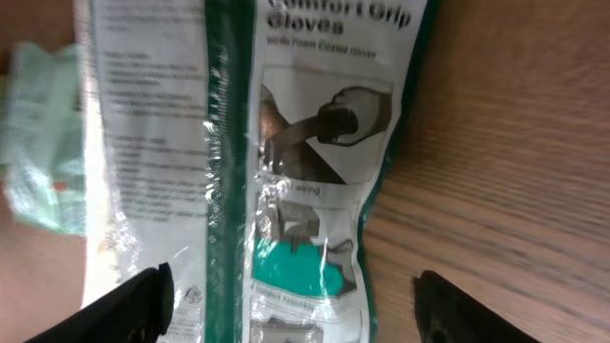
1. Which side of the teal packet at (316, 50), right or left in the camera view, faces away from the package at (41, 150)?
right
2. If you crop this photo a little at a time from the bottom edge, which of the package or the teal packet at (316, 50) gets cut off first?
the package
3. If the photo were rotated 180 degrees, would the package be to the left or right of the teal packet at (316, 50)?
right
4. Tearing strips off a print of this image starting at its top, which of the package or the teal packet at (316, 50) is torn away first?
the teal packet
